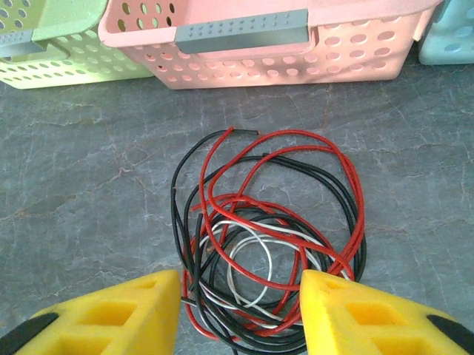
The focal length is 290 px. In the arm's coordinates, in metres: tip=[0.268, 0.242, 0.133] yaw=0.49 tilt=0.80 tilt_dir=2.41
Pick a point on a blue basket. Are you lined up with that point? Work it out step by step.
Blue basket: pixel (451, 37)
Spot straight below the gripper: (296, 271)
Offset right in the image: about 0.106 m
Offset up in the image: about 0.136 m
Image right, in the arm's axes = (cos(yaw), sin(yaw)) = (cos(0.49), sin(0.49)) = (0.882, 0.471)
Image up, in the arm's axes = (-sin(yaw), cos(yaw)) = (-0.471, 0.882)
Move = offset right * image right + offset up * image up = 0.106 * (0.882, 0.471) + 0.136 * (-0.471, 0.882) = (0.029, 0.170) m
Target = tip + move = (0.268, 0.242) + (0.029, 0.170) = (0.297, 0.412) m
Length of the move = sqrt(0.029^2 + 0.170^2) = 0.172 m
Lined up (within 0.02 m)? 0.172 >= 0.02, so no
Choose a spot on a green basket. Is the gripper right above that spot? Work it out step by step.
Green basket: pixel (67, 63)
Spot straight below the gripper: (296, 271)
Offset right in the image: about -0.192 m
Offset up in the image: about 0.180 m
Image right, in the arm's axes = (cos(yaw), sin(yaw)) = (cos(0.49), sin(0.49)) = (0.882, 0.471)
Image up, in the arm's axes = (-sin(yaw), cos(yaw)) = (-0.471, 0.882)
Move = offset right * image right + offset up * image up = -0.192 * (0.882, 0.471) + 0.180 * (-0.471, 0.882) = (-0.254, 0.068) m
Target = tip + move = (0.268, 0.242) + (-0.254, 0.068) = (0.014, 0.310) m
Length of the move = sqrt((-0.254)^2 + 0.068^2) = 0.263 m
Lined up (within 0.02 m)? 0.263 >= 0.02, so no
